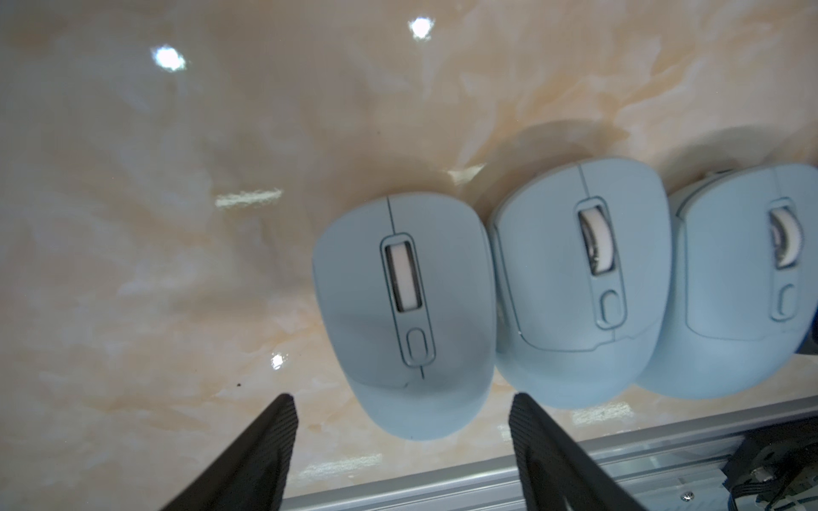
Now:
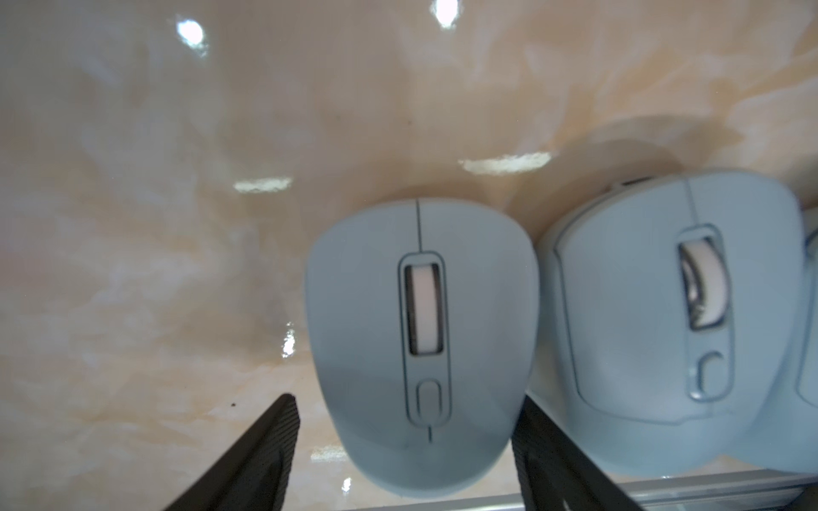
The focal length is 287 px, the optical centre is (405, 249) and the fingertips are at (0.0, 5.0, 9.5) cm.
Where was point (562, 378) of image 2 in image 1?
[508, 324]
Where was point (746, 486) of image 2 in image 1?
[694, 436]
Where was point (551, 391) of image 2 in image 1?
[503, 338]
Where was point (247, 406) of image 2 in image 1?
[251, 386]
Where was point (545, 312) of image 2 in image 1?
[495, 272]
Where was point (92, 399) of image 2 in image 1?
[110, 387]
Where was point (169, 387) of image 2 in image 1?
[180, 372]
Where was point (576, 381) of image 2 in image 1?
[517, 324]
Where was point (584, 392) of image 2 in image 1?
[524, 333]
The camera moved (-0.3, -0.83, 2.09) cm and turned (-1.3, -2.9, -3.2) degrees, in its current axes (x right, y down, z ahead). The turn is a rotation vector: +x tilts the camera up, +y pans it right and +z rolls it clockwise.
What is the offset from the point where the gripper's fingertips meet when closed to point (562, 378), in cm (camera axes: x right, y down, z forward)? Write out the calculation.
Match in image 1: (508, 324)
Lens distortion: small
Without the rotation = (508, 324) rotated by (1.3, 2.9, 3.2) degrees = (520, 325)
Shift in y = 325 − 378 = -53 px
Pixels from centre = 325 − 249 = 76 px
Depth = (focal length × move down − pixels from centre × move ahead) / shift = (287 × (-0.83) − 76 × 2.09) / (-53) = (-238.21 − 158.84) / (-53) = -397.05 / (-53) = 7.5 cm
Right of the camera ≈ 4.1 cm
Down from the camera ≈ 3.2 cm
From the fingertips = (right, down, depth) − fingertips = (4.1, 3.2, 7.5) − (0.0, 5.0, 9.5) = (4.1, -1.8, -2.0) cm
Would the fingertips close on that exact spot? no
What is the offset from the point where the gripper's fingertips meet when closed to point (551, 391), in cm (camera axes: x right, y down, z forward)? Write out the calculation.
Match in image 1: (503, 338)
Lens distortion: small
Without the rotation = (503, 338) rotated by (1.3, 2.9, 3.2) degrees = (514, 338)
Shift in y = 338 − 391 = -53 px
Pixels from centre = 338 − 249 = 89 px
Depth = (focal length × move down − pixels from centre × move ahead) / shift = (287 × (-0.83) − 89 × 2.09) / (-53) = (-238.21 − 186.01) / (-53) = -424.22 / (-53) = 8.0 cm
Right of the camera ≈ 4.1 cm
Down from the camera ≈ 3.7 cm
From the fingertips = (right, down, depth) − fingertips = (4.1, 3.7, 8.0) − (0.0, 5.0, 9.5) = (4.1, -1.3, -1.5) cm
Would the fingertips close on that exact spot? no
